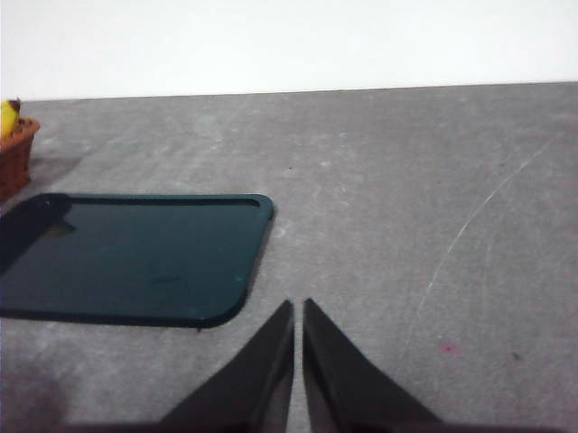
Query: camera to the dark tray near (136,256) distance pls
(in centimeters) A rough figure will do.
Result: Roughly 34 cm
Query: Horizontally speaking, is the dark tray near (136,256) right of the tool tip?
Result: No
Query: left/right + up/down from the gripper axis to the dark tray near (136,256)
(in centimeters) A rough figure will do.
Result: 13 cm left, then 8 cm down
